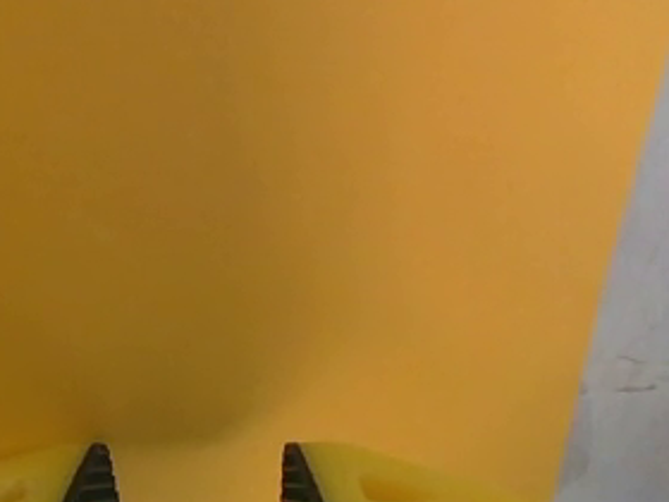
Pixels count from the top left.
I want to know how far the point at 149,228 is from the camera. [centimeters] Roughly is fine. 9 cm
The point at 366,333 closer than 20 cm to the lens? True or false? true
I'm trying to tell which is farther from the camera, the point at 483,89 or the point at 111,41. the point at 483,89
